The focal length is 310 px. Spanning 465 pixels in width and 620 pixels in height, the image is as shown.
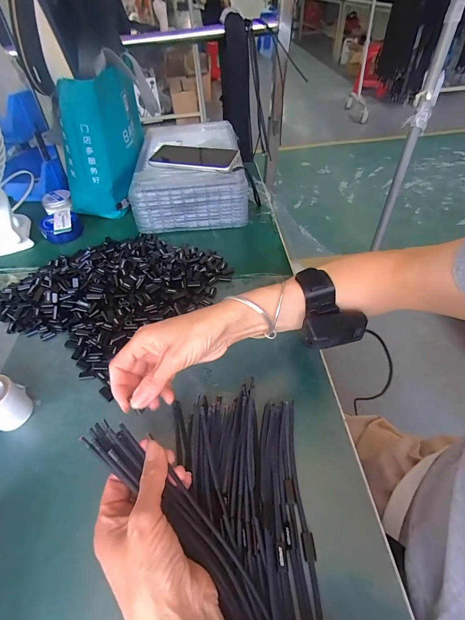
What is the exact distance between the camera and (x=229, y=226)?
60.2 centimetres

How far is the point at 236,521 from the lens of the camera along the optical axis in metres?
0.271

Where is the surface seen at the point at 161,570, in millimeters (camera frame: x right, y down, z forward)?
(-44, 162, 200)

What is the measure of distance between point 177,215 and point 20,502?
46.6 centimetres

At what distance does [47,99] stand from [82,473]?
645mm

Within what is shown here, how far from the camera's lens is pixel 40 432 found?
346mm

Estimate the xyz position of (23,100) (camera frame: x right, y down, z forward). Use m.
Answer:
(-0.405, -0.406, 0.583)

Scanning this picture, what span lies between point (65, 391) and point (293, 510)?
284 millimetres

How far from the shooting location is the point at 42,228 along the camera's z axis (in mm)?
582

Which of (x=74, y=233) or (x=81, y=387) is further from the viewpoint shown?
(x=74, y=233)

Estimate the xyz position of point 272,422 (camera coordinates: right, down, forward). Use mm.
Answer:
(42, 118, 340)

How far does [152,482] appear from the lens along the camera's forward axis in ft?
0.803

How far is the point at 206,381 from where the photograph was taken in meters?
0.381

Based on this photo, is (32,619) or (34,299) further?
(34,299)

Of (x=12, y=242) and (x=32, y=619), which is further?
(x=12, y=242)

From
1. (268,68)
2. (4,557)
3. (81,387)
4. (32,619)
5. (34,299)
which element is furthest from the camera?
(268,68)

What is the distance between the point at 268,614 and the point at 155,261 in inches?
16.89

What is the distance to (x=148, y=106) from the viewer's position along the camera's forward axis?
1.941 ft

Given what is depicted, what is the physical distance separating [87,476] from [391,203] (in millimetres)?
1390

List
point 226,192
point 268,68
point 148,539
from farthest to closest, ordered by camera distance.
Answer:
1. point 268,68
2. point 226,192
3. point 148,539

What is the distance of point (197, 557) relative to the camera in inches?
9.51

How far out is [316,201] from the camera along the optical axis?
2217 millimetres

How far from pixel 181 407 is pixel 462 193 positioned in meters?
2.698
